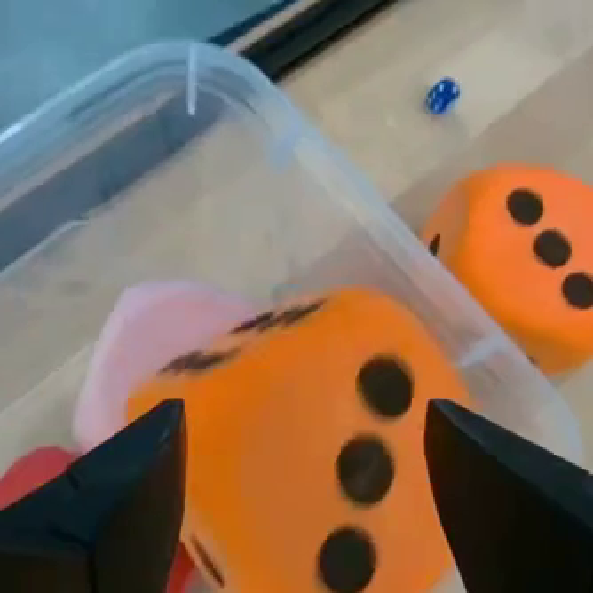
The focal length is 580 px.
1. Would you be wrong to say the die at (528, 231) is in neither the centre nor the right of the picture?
yes
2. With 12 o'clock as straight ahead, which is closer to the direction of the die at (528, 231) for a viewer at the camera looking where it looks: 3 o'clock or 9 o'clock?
3 o'clock
